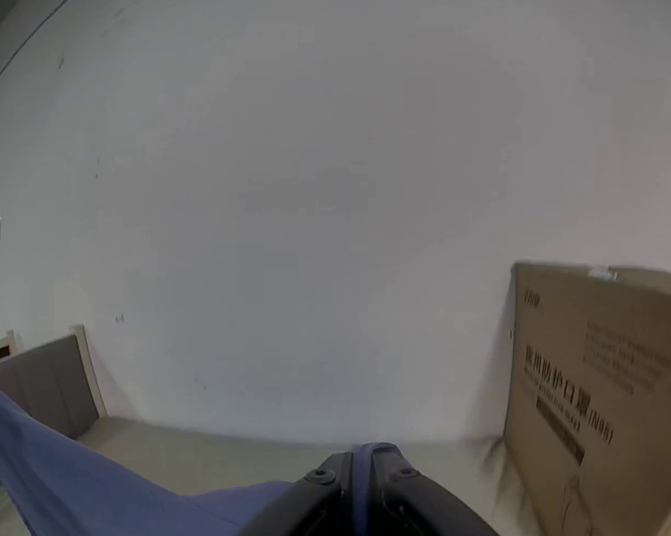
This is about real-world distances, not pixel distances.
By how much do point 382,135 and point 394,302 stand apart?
0.427 metres

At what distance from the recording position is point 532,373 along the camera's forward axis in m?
0.530

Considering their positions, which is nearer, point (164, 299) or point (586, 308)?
point (586, 308)

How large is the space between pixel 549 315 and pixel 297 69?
0.879 meters

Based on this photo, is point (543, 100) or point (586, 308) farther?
point (543, 100)

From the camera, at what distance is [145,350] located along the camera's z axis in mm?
945

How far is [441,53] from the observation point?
2.284 feet

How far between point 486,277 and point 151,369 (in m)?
1.108

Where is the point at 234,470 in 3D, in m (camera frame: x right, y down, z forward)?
(-0.280, 0.512, 0.664)

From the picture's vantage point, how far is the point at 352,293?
2.556 ft

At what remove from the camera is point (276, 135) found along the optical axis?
0.801 meters

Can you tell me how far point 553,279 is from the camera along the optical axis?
0.463m

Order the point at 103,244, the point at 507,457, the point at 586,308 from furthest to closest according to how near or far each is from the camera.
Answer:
the point at 103,244, the point at 507,457, the point at 586,308

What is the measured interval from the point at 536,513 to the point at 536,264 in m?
0.521

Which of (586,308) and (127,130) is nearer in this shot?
(586,308)

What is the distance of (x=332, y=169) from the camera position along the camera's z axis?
2.541 ft

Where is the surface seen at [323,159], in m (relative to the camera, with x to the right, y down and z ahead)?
(-0.035, -0.282, 0.778)

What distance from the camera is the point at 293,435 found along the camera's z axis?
0.835 m

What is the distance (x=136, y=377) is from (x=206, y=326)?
1.431 feet

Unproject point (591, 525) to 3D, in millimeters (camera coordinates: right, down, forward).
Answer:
(347, 336, 212)

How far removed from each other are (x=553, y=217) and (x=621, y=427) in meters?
0.582

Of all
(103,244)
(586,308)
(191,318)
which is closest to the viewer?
(586,308)

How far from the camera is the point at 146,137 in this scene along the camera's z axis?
2.950ft
